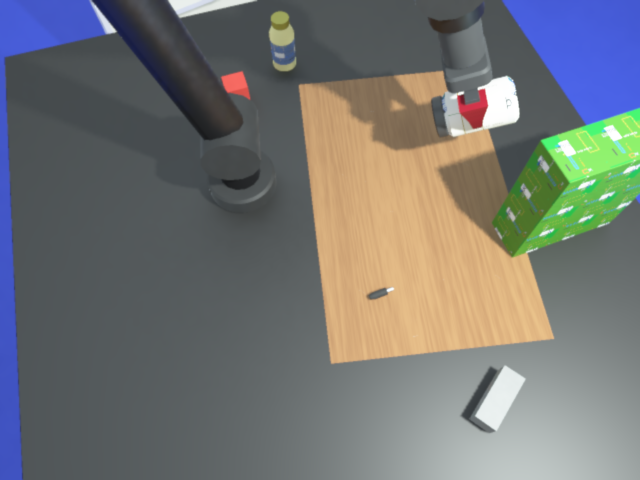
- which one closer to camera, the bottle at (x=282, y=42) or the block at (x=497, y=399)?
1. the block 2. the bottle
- 1
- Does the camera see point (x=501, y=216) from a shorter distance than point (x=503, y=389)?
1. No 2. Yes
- 1
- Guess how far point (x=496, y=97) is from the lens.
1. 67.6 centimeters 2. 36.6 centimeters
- 1
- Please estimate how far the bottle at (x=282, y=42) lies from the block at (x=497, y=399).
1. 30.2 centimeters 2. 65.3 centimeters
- 2
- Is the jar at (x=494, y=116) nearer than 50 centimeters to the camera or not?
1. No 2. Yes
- 1
